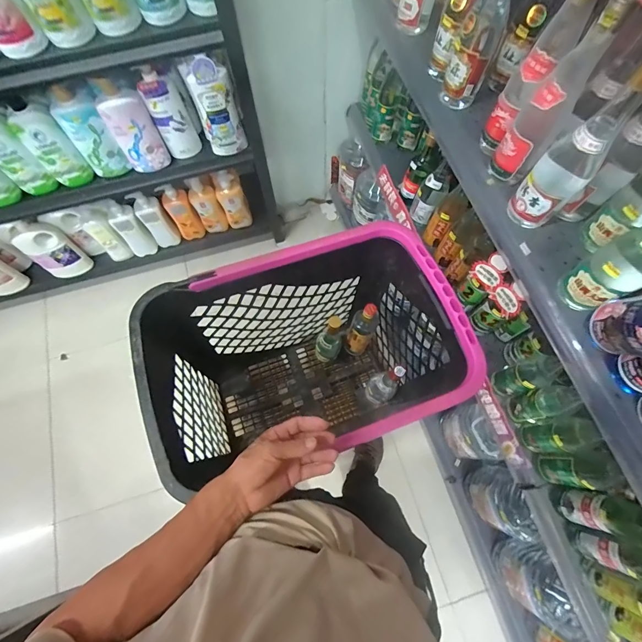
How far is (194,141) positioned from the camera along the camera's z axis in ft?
3.467

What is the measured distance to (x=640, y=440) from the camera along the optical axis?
48.8cm

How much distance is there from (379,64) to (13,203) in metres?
1.110

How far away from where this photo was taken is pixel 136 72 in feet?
2.712

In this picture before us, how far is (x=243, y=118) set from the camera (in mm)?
976

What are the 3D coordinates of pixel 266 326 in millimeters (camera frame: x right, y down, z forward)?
(-135, 13, 857)

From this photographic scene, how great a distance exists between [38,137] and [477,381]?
1136 mm

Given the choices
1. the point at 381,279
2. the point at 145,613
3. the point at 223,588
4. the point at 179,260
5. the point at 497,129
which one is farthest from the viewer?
the point at 179,260

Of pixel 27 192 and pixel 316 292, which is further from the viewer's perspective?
pixel 27 192

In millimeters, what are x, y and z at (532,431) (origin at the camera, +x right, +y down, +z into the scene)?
(450, 235, 739)

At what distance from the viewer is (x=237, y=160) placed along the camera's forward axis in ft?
3.585

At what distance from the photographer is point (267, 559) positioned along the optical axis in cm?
33.5

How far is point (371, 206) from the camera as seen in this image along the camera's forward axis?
1.197m

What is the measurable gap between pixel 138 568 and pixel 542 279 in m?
0.702

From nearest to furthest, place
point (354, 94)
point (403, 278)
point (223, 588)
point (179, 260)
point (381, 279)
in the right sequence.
point (223, 588) → point (403, 278) → point (381, 279) → point (354, 94) → point (179, 260)

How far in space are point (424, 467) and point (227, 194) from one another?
1.155 metres

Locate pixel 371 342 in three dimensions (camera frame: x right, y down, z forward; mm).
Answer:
(148, 64, 1024)

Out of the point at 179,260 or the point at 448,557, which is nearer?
the point at 448,557

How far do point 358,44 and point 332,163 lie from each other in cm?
41.2

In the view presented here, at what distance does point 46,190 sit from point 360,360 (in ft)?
3.415

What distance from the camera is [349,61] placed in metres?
1.039

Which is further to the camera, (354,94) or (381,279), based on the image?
(354,94)

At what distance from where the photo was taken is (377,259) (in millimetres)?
777
